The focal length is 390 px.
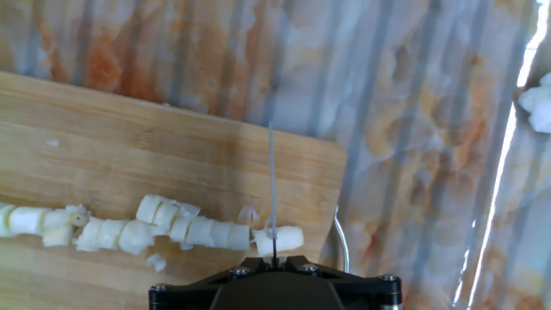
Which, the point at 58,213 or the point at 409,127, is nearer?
the point at 58,213

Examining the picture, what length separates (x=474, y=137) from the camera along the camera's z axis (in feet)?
1.128

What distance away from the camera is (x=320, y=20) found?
32.9 centimetres

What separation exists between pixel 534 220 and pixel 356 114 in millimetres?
190

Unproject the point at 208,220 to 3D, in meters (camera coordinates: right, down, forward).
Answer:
(-0.057, 0.049, 0.318)

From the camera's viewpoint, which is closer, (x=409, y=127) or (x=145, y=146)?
(x=145, y=146)

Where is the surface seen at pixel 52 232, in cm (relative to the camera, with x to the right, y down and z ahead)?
(-17.8, 5.7, 30.8)

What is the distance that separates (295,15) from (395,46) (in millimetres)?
89

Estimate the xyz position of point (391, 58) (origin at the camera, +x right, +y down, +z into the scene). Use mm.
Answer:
(96, -88, 334)

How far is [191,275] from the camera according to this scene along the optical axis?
33.1 centimetres

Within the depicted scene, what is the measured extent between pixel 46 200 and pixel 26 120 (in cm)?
6.6

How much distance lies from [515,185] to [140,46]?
349 mm

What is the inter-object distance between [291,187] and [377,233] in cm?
9.3

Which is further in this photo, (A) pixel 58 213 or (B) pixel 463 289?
(B) pixel 463 289

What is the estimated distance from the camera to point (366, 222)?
349 millimetres

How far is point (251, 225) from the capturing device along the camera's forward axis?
0.328 m

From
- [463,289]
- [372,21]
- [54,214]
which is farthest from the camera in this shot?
[463,289]

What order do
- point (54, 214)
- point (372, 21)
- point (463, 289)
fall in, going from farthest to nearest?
1. point (463, 289)
2. point (372, 21)
3. point (54, 214)

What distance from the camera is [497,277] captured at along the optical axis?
359 mm

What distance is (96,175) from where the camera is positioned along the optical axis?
0.320m

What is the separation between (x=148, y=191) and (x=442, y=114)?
26.1cm

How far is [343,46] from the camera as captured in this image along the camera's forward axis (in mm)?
332

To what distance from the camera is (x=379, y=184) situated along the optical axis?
0.346m
